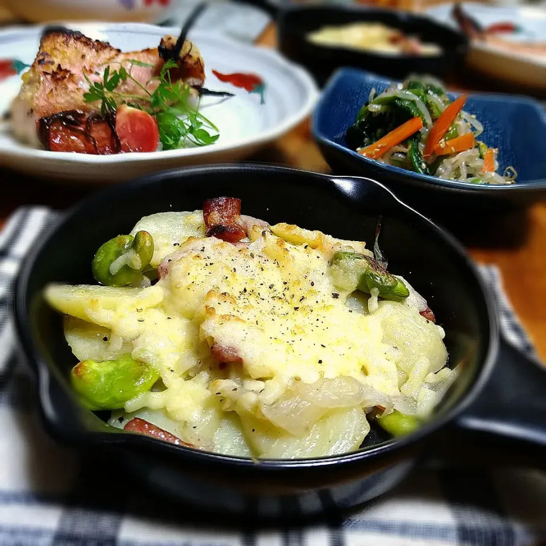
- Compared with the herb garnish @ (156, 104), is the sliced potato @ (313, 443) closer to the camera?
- yes
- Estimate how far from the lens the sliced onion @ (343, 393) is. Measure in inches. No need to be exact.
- 11 inches or so.
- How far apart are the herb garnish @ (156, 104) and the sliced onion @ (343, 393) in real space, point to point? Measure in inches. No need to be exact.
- Roughly 7 inches.
